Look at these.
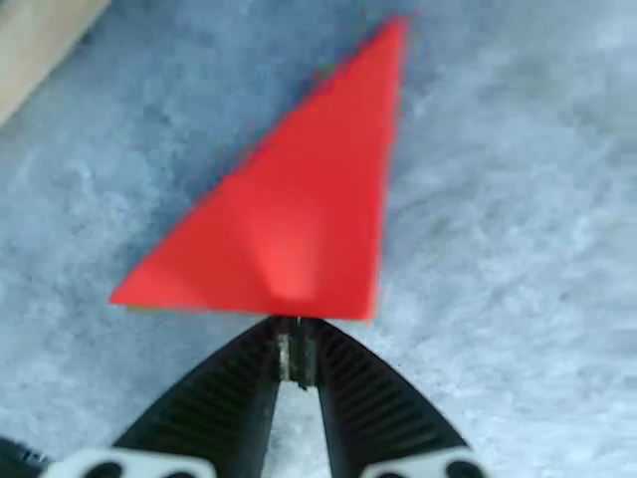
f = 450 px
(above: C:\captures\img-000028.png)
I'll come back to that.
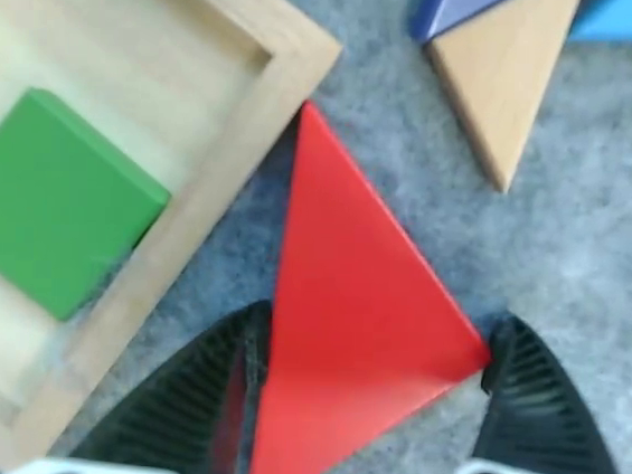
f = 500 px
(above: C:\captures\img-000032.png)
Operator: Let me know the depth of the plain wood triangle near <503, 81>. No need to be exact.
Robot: 10 centimetres
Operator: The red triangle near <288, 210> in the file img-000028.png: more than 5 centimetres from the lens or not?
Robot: yes
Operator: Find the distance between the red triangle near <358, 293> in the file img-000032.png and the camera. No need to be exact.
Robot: 11 centimetres
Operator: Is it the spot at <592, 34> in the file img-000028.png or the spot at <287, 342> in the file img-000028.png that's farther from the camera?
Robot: the spot at <287, 342> in the file img-000028.png
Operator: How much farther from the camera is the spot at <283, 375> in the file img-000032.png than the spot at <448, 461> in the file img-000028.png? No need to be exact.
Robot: 3 centimetres
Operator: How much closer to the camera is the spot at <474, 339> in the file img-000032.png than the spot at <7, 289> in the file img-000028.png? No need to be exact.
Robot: 2 centimetres
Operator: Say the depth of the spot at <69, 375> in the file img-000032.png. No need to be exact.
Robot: 11 centimetres
